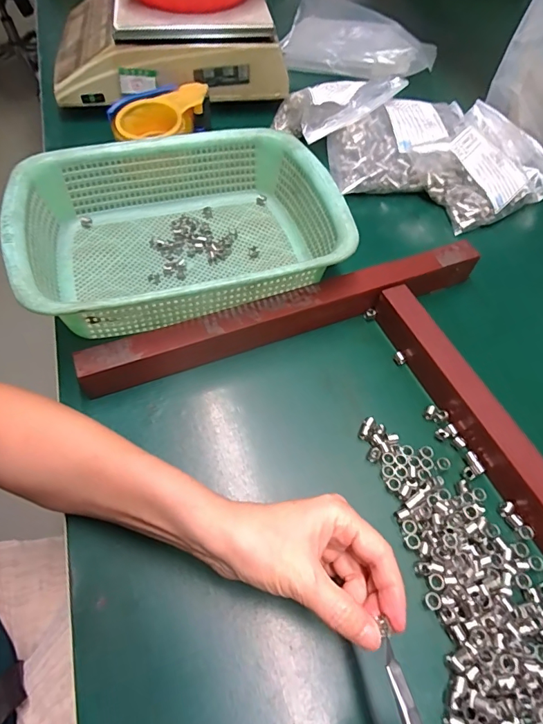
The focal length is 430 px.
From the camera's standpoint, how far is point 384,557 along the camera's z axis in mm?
245

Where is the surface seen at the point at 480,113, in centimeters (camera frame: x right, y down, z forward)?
(26.7, -31.8, 55.2)

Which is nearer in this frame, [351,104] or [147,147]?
[147,147]

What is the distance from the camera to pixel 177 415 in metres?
0.36

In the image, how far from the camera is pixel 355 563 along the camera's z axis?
0.27 m

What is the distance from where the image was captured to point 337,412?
371 millimetres

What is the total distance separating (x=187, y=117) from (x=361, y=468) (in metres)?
0.49

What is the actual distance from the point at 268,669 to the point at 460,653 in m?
0.12

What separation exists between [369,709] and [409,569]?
88mm

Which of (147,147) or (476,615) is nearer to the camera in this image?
(476,615)

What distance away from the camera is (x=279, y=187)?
492 millimetres

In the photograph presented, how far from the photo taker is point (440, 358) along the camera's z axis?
38.3 centimetres

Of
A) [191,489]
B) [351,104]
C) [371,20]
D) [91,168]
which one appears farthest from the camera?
[371,20]

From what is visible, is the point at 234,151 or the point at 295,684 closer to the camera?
the point at 295,684

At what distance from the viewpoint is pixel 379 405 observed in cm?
38.0

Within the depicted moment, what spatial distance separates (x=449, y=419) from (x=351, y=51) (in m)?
0.63

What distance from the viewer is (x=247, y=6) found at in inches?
22.47

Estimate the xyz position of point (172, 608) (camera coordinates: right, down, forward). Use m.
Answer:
(-0.067, 0.166, 0.285)

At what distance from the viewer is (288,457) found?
35.2cm

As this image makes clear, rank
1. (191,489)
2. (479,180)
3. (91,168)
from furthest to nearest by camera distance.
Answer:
(479,180)
(91,168)
(191,489)

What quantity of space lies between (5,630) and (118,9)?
0.72 m

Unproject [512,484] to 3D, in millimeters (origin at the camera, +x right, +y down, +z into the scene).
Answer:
(188, 95, 337)

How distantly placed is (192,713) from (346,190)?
20.61 inches
